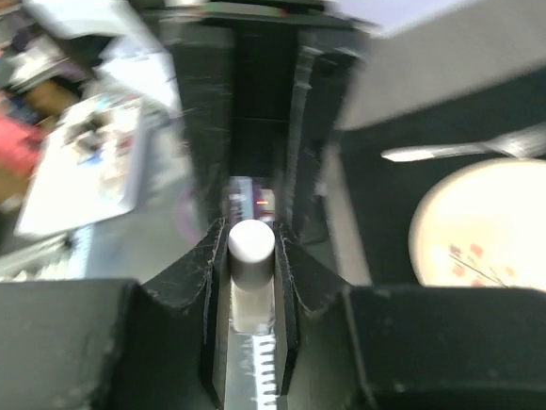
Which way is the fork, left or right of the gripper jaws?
Right
